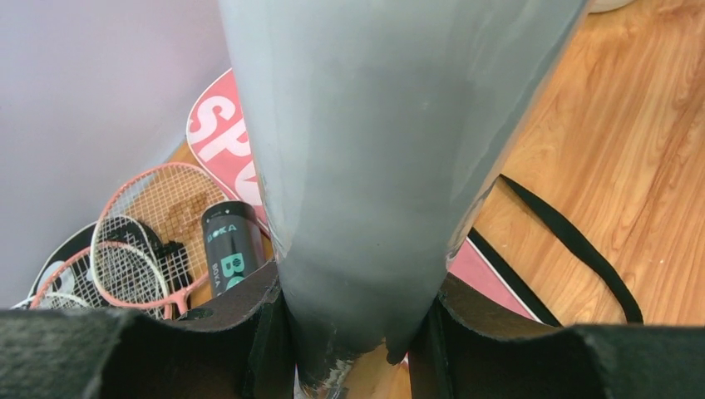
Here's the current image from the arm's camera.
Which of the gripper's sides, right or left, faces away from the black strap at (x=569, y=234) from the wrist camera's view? left
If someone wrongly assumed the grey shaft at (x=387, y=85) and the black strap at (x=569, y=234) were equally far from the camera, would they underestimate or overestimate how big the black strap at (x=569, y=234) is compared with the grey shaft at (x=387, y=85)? underestimate
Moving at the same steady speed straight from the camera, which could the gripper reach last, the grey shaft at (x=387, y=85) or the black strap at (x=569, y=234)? the black strap
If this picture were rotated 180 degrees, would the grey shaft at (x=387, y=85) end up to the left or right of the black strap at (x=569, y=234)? right
